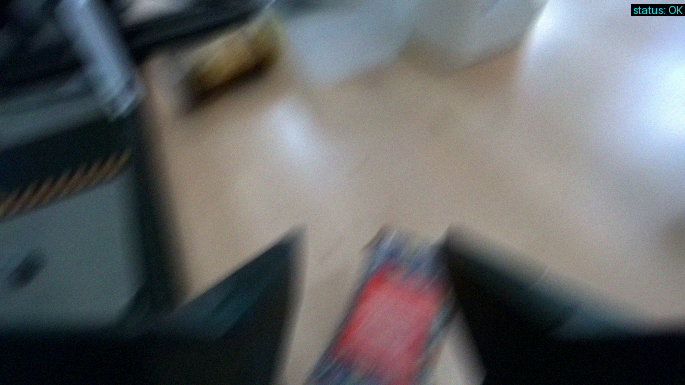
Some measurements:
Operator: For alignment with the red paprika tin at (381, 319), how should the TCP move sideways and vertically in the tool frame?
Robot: 5 mm right / 34 mm down
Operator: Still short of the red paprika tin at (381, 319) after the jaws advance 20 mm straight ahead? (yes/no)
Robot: no
